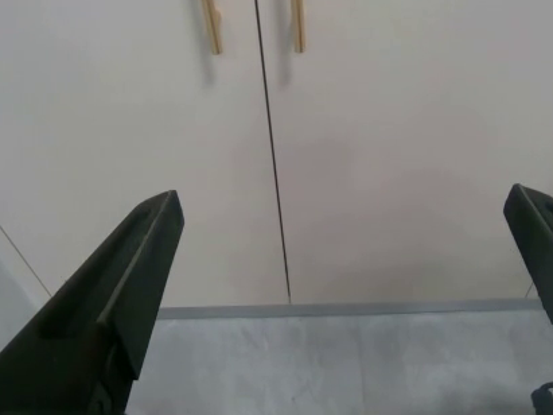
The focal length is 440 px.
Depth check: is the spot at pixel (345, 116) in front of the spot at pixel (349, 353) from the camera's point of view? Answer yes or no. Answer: yes
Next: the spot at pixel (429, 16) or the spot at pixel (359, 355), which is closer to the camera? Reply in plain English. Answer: The spot at pixel (429, 16).
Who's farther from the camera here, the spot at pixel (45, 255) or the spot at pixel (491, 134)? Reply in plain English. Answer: The spot at pixel (45, 255), I'd say.
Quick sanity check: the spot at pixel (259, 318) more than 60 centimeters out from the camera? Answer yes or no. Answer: yes
